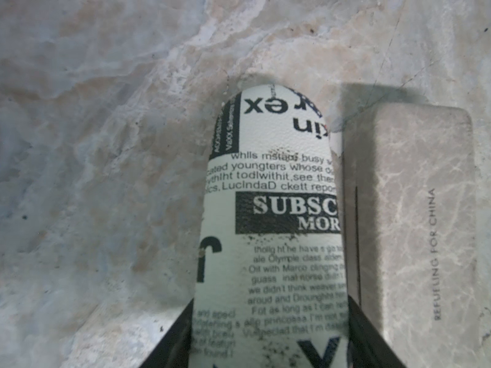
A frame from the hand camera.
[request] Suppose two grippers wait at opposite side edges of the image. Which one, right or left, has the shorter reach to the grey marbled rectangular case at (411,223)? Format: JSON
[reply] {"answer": "right"}
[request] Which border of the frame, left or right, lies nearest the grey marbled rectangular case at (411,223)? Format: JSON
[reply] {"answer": "right"}
